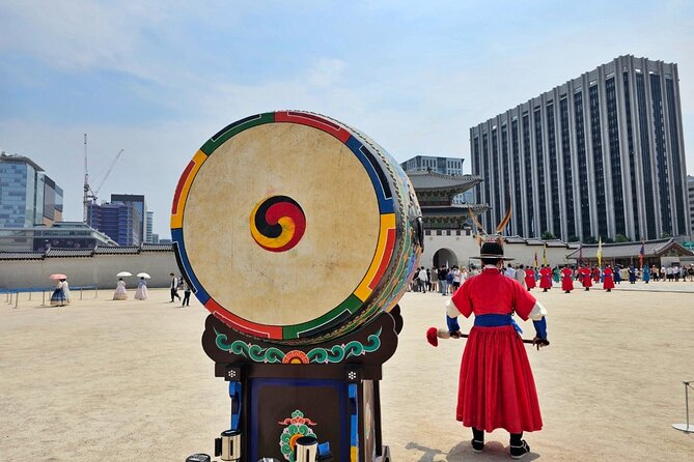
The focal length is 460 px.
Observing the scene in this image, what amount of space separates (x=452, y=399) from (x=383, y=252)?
299 cm

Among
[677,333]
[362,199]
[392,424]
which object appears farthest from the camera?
[677,333]

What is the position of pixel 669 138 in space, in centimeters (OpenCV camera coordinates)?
(5065, -1458, 7175)

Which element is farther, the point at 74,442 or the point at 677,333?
the point at 677,333

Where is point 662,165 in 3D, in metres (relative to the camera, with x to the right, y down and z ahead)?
(48.73, -10.18, 70.62)

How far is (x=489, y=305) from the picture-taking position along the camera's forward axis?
337cm

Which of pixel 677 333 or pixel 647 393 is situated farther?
pixel 677 333

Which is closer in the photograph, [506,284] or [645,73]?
[506,284]

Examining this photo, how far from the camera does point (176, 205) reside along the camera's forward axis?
2400 millimetres

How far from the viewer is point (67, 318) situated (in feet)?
42.4

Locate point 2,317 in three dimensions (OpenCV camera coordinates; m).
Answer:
(-10.20, 2.56, 13.53)

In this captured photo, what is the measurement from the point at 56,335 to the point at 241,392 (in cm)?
909

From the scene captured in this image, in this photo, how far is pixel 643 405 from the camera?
4.11m

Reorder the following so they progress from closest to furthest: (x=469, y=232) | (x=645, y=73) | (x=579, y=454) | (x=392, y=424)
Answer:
(x=579, y=454)
(x=392, y=424)
(x=469, y=232)
(x=645, y=73)

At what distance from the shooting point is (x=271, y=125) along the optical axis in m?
2.34

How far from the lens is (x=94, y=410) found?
4215 mm

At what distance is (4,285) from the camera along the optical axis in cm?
3269

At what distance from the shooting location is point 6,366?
248 inches

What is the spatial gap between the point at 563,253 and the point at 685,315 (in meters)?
34.9

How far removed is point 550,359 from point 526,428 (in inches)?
135

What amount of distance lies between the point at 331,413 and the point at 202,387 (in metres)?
3.24

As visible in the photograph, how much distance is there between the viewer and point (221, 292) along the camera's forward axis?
91.2 inches

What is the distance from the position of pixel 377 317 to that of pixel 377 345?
0.14 metres
